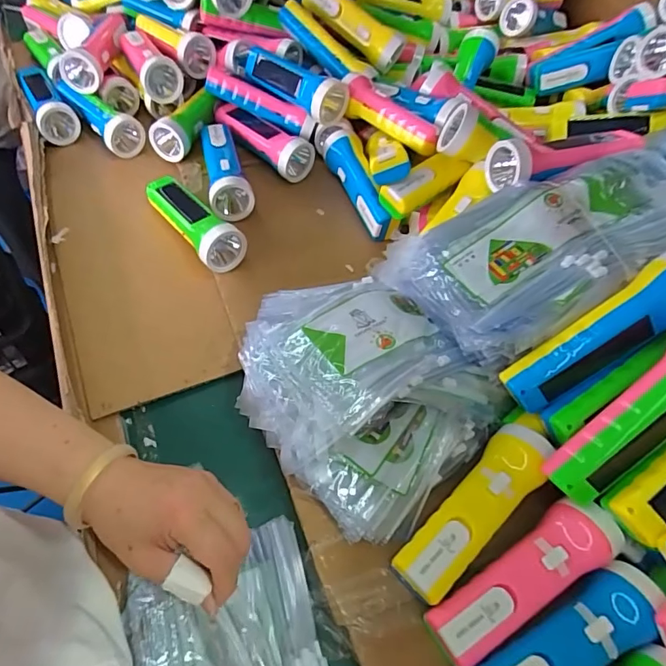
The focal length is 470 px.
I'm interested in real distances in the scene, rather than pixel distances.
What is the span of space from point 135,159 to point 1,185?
0.675 meters

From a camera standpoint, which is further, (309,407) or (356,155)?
(356,155)

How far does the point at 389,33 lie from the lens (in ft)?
2.311

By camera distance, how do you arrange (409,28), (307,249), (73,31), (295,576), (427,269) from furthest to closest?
(409,28) → (73,31) → (307,249) → (427,269) → (295,576)

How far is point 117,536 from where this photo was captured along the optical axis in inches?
11.39

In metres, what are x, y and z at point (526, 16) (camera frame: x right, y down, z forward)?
(0.290, -0.486, 0.784)

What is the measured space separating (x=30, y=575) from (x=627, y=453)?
1.406 ft

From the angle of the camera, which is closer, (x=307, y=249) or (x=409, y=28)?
(x=307, y=249)

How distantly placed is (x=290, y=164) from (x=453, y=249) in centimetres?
28.1

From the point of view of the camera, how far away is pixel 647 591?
1.194ft

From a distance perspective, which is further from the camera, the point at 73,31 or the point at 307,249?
the point at 73,31

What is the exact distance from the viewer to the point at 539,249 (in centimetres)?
45.3

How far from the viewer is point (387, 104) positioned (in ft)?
2.067

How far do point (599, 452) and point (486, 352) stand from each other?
110mm

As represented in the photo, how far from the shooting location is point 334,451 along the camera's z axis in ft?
1.273

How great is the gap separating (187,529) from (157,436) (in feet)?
0.613

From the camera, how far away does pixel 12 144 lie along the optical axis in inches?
40.00

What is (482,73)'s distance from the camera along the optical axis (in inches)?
29.39

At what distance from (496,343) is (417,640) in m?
0.242

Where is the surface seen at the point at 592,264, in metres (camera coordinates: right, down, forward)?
(0.217, -0.057, 0.431)

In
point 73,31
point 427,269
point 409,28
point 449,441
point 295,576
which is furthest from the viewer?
point 409,28

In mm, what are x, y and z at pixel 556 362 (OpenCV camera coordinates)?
(174, 25, 394)

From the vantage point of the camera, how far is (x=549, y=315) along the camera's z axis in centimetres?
41.1
